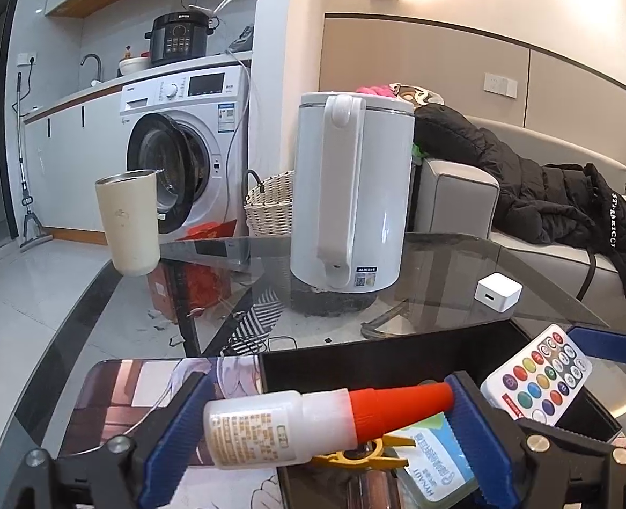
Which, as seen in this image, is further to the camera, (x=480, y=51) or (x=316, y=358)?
(x=480, y=51)

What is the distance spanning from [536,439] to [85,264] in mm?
1852

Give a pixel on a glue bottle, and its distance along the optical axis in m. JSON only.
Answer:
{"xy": [278, 426], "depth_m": 0.088}

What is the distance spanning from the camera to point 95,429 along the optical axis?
175 mm

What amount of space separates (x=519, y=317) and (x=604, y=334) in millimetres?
225

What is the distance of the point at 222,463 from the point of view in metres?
0.09

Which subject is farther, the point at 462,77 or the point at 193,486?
the point at 462,77

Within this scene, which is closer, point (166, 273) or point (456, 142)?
point (166, 273)

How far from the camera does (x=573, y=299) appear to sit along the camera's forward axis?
0.38m

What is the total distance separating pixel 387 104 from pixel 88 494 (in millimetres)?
357

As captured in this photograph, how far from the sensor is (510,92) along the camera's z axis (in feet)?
4.11

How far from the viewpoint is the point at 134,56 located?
1.57m

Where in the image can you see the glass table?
[467, 261]

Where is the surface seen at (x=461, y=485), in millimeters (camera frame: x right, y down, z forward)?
(76, 118, 127)

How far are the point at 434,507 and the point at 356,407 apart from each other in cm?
10.4

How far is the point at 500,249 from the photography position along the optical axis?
549 mm

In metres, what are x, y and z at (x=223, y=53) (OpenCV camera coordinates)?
(-0.346, -0.773, 1.064)

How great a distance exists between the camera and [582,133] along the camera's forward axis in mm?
1185

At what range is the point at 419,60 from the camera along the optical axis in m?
1.33
